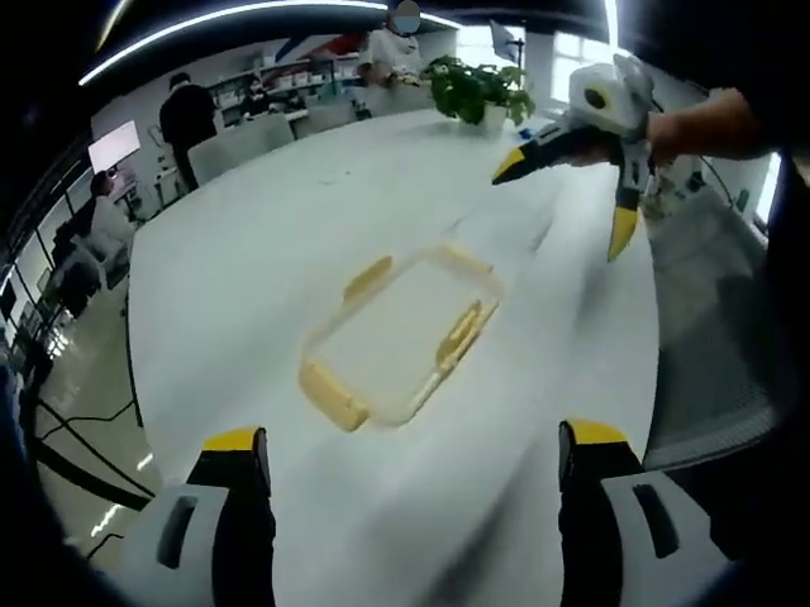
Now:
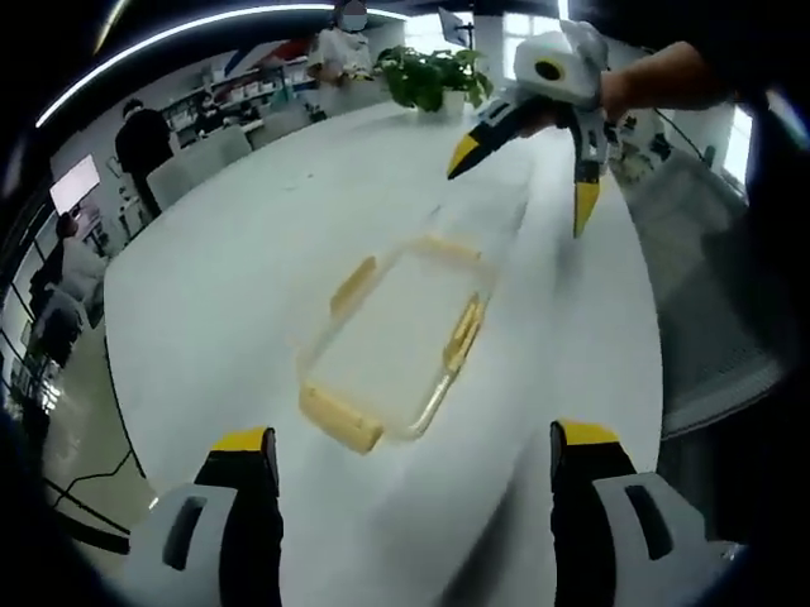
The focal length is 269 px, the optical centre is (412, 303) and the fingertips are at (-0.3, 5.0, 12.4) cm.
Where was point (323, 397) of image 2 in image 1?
[320, 374]
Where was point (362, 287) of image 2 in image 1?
[376, 283]
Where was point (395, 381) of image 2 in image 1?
[390, 371]
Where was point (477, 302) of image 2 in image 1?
[479, 310]
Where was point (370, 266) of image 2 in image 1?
[386, 264]
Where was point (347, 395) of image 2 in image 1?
[343, 376]
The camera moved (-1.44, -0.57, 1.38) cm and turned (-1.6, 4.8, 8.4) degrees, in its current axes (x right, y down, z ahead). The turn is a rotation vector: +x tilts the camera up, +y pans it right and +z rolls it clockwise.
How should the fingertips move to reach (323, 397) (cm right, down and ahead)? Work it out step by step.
In image 1: (320, 374)
Lens distortion: too large to triangulate
Estimated depth ≈ 17.5 cm
Right of the camera ≈ -6.3 cm
Down from the camera ≈ 6.7 cm
Offset = (right, down, depth) - fingertips = (-6.3, 6.7, 17.5) - (-0.3, 5.0, 12.4) = (-6.0, 1.7, 5.1) cm
Between the fingers? no
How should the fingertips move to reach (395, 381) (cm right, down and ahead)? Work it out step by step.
In image 1: (390, 371)
Lens distortion: small
With the camera's turn undone = (390, 371) rotated by (1.6, -4.8, -8.4) degrees = (377, 368)
Disparity in x = 377 - 395 = -18 px
Pixels from centre = 377 - 412 = -35 px
Depth = (focal length · move right - pixels from centre · move ahead) / disparity = (269 · (-1.44) - (-35) · 1.38) / (-18) = (-387.36 - (-48.3)) / (-18) = -339.06 / (-18) = 18.8 cm
Right of the camera ≈ -1.3 cm
Down from the camera ≈ 5.6 cm
Offset = (right, down, depth) - fingertips = (-1.3, 5.6, 18.8) - (-0.3, 5.0, 12.4) = (-1.0, 0.6, 6.4) cm
Between the fingers? no
